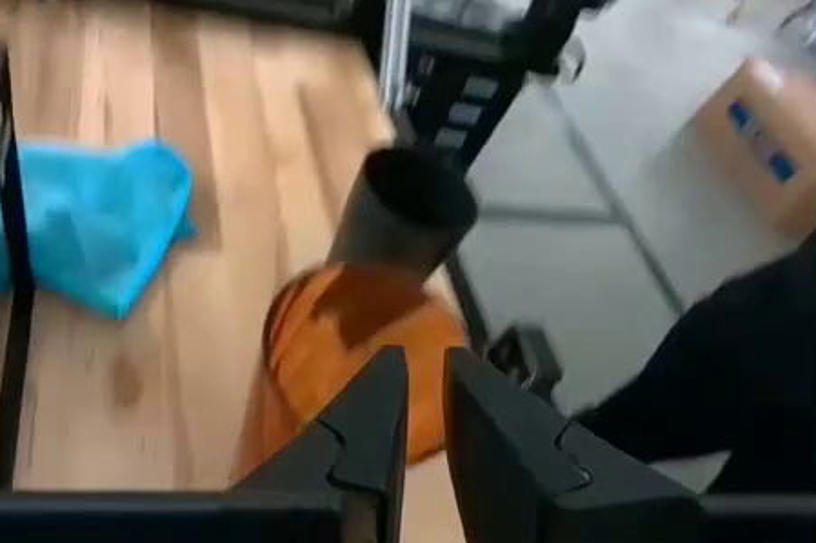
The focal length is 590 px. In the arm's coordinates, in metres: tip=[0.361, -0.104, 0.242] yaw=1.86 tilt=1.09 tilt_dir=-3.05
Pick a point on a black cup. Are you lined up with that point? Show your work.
Black cup: at (422, 206)
Going straight down, the gripper lands: below the picture
Offset right in the picture ≈ 0.074 m
Offset up in the picture ≈ 0.228 m
Picture right, in the arm's axes = (cos(yaw), sin(yaw)) = (cos(1.86), sin(1.86)) = (-0.285, 0.958)
Picture up, in the arm's axes = (-sin(yaw), cos(yaw)) = (-0.958, -0.285)
Move = offset right * picture right + offset up * picture up = 0.074 * (-0.285, 0.958) + 0.228 * (-0.958, -0.285) = (-0.240, 0.006) m
Target = tip + move = (0.361, -0.104) + (-0.240, 0.006) = (0.121, -0.098) m
Distance to move = sqrt((-0.240)^2 + 0.006^2) = 0.240 m
Lined up (within 0.02 m)? 0.240 >= 0.02, so no
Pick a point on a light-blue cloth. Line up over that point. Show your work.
Light-blue cloth: at (108, 197)
Going straight down, the gripper lands: below the picture
Offset right in the picture ≈ -0.126 m
Offset up in the picture ≈ 0.244 m
Picture right, in the arm's axes = (cos(yaw), sin(yaw)) = (cos(1.86), sin(1.86)) = (-0.285, 0.958)
Picture up, in the arm's axes = (-sin(yaw), cos(yaw)) = (-0.958, -0.285)
Move = offset right * picture right + offset up * picture up = -0.126 * (-0.285, 0.958) + 0.244 * (-0.958, -0.285) = (-0.198, -0.190) m
Target = tip + move = (0.361, -0.104) + (-0.198, -0.190) = (0.163, -0.294) m
Distance to move = sqrt((-0.198)^2 + (-0.190)^2) = 0.274 m
Lined up before moving (within 0.02 m)? 0.274 >= 0.02, so no
